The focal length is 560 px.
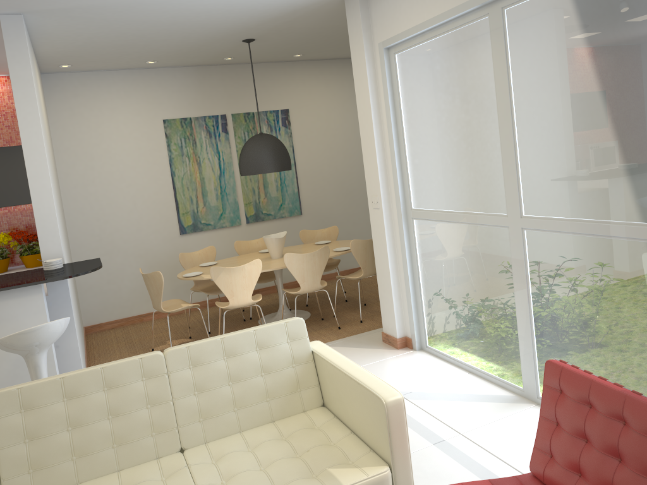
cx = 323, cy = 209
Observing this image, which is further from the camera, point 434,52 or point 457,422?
point 434,52

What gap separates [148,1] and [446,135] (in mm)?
2564

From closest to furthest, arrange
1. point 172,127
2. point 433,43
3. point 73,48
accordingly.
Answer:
point 433,43
point 73,48
point 172,127

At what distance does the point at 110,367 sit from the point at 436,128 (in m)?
2.85

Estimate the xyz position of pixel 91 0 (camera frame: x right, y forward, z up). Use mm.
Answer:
(-1757, 4244, 1583)

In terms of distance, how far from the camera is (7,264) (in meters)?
6.17

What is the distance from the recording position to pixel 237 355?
2.99m

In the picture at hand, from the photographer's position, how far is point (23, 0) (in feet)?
13.3

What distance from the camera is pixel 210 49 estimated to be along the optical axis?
21.3 ft

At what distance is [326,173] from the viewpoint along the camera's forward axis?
8.14 meters

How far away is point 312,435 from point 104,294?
4973 mm

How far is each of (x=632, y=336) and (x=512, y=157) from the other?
1263mm

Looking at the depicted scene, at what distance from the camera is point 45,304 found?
3.99m

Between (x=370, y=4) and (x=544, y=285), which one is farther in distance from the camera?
(x=370, y=4)

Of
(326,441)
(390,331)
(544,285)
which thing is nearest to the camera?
(326,441)

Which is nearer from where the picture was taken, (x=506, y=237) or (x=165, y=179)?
(x=506, y=237)

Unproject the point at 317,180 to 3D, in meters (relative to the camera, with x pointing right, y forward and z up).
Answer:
(-0.09, 8.09, 0.42)

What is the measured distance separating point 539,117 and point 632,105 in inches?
24.1

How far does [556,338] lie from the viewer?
11.5 ft

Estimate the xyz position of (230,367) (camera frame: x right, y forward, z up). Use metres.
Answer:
(-0.49, 2.96, -0.84)

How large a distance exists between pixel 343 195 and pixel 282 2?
376 centimetres

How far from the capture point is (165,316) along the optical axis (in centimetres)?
727

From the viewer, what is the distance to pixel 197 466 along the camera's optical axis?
2.63 meters
